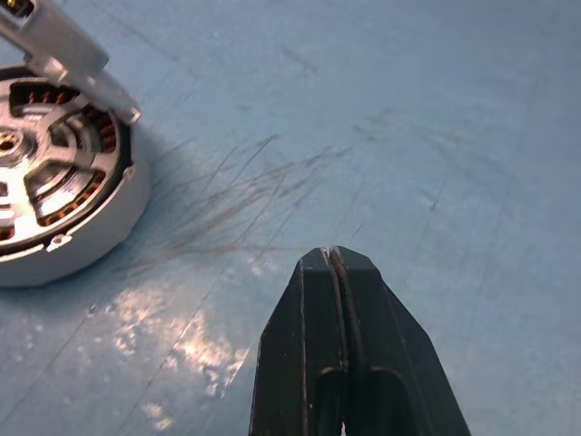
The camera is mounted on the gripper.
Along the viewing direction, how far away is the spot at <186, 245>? 163 mm
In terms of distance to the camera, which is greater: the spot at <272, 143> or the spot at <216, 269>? the spot at <272, 143>
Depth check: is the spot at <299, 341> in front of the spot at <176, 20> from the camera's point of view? yes
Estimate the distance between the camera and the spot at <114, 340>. 144 mm
